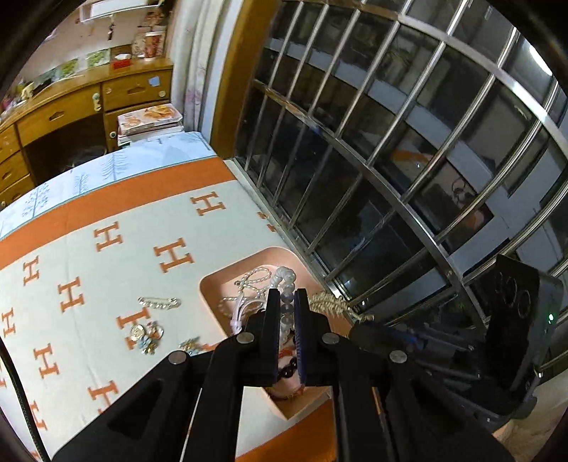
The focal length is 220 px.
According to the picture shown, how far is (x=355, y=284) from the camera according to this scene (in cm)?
63.2

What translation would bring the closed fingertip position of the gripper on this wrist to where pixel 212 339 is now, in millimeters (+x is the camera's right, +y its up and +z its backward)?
(-82, -81, -98)

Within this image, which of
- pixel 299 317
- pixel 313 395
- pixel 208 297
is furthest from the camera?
pixel 208 297

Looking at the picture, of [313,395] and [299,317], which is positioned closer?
[299,317]

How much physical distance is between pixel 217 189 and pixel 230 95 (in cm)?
59.6

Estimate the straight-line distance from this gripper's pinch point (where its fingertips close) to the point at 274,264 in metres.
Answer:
0.174

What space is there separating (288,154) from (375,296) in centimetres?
52.5

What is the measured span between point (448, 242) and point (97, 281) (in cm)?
62.6

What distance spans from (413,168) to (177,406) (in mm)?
508

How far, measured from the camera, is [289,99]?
0.585 m

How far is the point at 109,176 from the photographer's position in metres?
0.307

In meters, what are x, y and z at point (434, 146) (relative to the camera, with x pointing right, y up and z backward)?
(0.305, 0.189, -0.332)

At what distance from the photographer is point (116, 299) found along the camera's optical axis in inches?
8.23

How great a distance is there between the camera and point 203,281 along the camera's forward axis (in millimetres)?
222

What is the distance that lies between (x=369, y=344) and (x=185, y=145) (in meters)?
0.483

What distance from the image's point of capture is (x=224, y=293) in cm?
26.2

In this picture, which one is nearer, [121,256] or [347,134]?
[121,256]

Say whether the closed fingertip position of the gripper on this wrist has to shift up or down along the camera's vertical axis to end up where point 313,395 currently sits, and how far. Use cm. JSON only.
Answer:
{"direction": "down", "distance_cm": 12.7}

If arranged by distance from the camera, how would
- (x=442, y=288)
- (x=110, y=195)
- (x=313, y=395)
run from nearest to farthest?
(x=313, y=395) → (x=110, y=195) → (x=442, y=288)

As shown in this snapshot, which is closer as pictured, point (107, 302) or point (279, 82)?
point (107, 302)

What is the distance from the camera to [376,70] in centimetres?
34.8

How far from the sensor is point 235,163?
0.973 meters

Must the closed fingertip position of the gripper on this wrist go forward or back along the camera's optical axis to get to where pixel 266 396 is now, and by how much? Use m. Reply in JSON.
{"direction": "forward", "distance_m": 0.039}

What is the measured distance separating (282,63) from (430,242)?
68.5cm

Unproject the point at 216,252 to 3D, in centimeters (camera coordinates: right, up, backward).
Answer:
(-9.3, -1.6, -29.5)

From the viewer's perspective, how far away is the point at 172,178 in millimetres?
346

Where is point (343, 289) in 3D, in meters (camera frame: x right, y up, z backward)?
(0.199, -0.160, -0.688)
